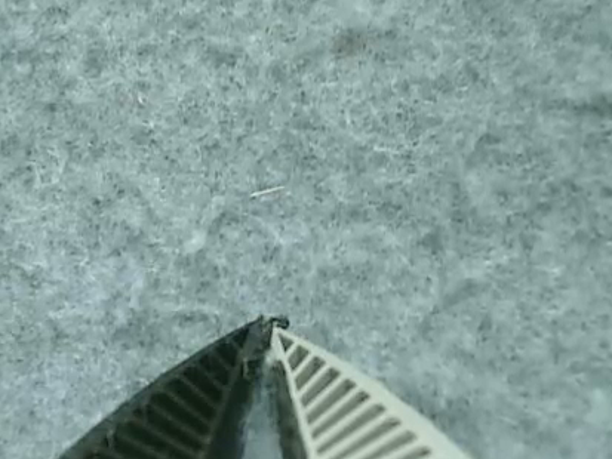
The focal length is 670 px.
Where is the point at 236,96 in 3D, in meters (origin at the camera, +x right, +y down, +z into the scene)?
(-0.015, -0.029, 0.145)

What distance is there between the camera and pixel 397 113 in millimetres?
140

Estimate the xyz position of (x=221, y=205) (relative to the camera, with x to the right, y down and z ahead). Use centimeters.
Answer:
(-1.8, -0.5, 14.2)

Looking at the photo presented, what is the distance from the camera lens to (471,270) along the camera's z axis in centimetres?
13.4

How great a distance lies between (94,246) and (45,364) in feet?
0.09

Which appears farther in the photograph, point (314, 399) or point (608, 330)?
point (608, 330)

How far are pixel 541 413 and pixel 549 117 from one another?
0.190 feet

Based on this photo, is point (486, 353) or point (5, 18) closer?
point (486, 353)

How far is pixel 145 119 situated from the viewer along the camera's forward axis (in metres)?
0.15

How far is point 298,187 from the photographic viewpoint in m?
0.14

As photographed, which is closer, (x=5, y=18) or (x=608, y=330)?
(x=608, y=330)

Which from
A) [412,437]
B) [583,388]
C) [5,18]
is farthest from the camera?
[5,18]

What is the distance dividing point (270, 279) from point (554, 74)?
0.07m

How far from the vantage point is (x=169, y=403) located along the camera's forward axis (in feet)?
0.34

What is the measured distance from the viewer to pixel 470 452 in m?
0.13

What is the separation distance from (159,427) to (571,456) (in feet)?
0.26

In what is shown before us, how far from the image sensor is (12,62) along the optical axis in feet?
0.50

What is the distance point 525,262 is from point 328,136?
47mm

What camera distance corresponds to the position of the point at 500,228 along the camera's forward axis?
0.441 feet

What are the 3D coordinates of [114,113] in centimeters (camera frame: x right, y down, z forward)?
(-4.3, -2.6, 14.8)

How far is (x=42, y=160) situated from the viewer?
0.491 ft

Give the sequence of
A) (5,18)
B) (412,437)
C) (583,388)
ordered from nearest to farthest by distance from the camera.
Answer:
1. (412,437)
2. (583,388)
3. (5,18)

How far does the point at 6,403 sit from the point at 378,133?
99mm
